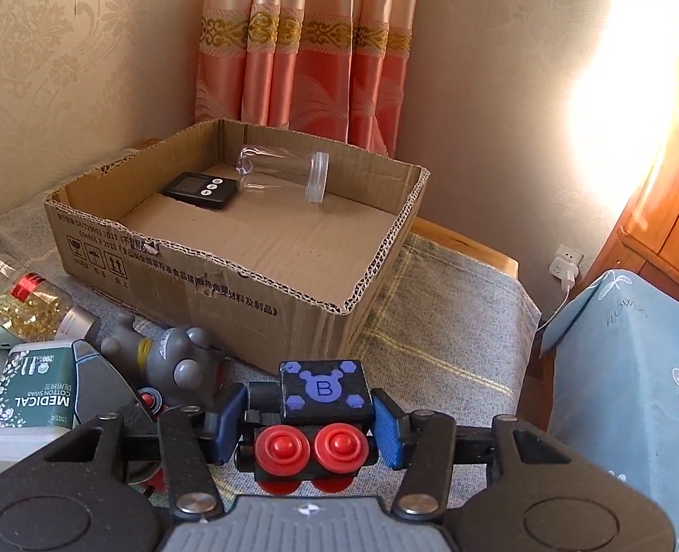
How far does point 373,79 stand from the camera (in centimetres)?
69.4

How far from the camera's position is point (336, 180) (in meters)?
0.407

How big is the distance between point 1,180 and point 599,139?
4.060 ft

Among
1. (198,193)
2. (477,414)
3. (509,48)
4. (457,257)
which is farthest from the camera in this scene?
(509,48)

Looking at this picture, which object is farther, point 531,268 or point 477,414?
point 531,268

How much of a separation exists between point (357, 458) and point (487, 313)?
26.1 cm

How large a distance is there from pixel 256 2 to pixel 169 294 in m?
0.462

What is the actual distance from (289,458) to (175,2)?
2.075ft

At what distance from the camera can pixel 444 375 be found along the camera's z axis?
264 millimetres

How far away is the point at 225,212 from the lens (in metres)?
0.350

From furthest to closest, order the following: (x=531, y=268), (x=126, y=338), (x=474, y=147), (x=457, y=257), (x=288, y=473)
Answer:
(x=531, y=268) > (x=474, y=147) > (x=457, y=257) > (x=126, y=338) > (x=288, y=473)

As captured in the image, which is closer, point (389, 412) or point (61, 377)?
point (389, 412)

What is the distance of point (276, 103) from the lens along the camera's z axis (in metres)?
0.560

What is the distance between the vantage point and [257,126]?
0.400 m

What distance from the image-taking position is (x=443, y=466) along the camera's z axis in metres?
0.066

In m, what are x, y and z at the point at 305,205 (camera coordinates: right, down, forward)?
(-0.035, -0.073, 0.385)

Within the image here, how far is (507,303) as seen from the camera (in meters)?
0.343

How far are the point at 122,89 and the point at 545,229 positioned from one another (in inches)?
42.61

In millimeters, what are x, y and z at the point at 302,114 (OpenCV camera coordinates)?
(-71, -330, 713)

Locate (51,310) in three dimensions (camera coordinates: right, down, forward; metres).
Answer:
(-0.181, 0.018, 0.185)

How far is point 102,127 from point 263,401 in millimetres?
514

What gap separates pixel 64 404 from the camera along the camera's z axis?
14.6 cm

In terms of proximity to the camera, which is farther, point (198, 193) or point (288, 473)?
point (198, 193)
